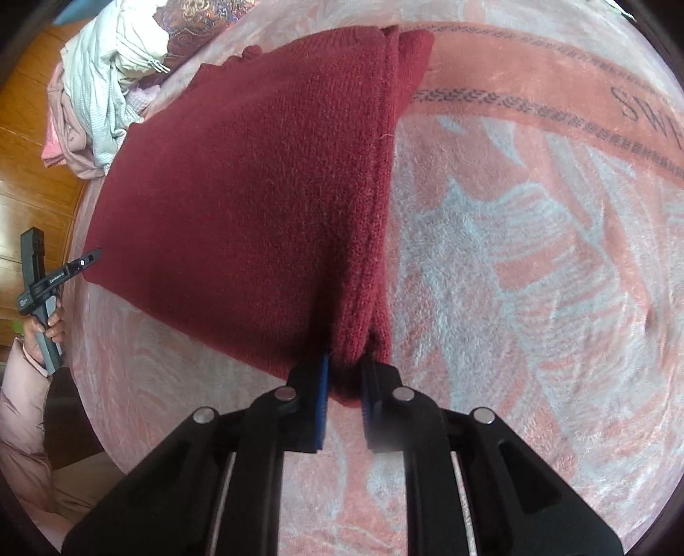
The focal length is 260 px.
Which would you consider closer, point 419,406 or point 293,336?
point 419,406

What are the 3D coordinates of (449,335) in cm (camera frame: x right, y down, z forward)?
(4.8, 2.5, 10.9)

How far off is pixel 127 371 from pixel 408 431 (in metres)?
0.312

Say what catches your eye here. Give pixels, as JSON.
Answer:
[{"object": "pink sleeve", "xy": [21, 406]}, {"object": "wooden floor", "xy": [26, 128]}]

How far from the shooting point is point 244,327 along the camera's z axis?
0.140 meters

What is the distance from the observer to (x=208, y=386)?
15.5 centimetres

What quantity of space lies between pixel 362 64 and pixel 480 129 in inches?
3.29

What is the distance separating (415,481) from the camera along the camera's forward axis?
0.150ft

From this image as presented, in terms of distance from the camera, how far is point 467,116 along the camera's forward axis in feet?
0.393

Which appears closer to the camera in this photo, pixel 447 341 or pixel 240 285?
pixel 447 341

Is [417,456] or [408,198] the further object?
[408,198]

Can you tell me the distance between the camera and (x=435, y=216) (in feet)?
0.394

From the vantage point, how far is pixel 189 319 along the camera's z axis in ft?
0.522

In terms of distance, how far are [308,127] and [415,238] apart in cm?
8.7

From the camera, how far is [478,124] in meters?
0.117

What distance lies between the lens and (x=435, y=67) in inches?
5.24

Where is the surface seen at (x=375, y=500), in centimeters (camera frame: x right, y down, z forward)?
(1.8, 12.0, 10.4)

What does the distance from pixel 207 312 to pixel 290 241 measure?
2.98 inches
